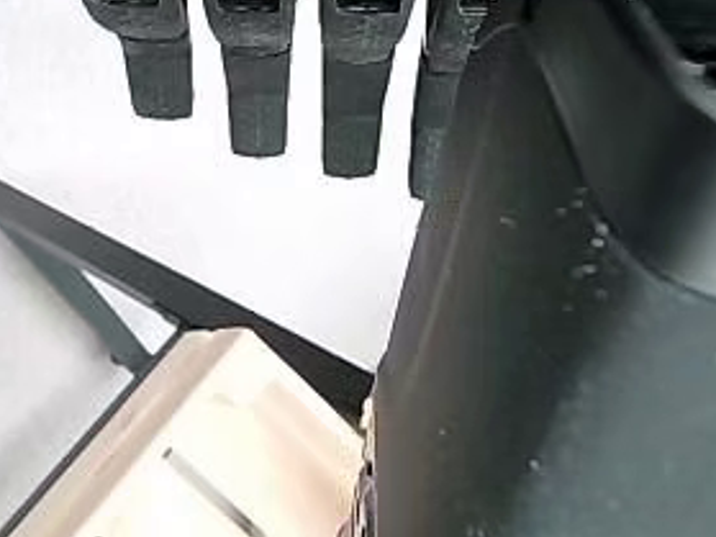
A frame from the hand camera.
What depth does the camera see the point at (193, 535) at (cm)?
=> Maybe 50 cm.
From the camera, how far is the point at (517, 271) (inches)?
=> It's about 2 in away.
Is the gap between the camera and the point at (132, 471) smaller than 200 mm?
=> No
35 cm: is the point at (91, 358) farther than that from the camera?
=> Yes
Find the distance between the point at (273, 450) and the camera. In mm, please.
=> Roughly 508 mm from the viewpoint.
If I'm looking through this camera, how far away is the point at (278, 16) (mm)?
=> It's roughly 131 mm from the lens.
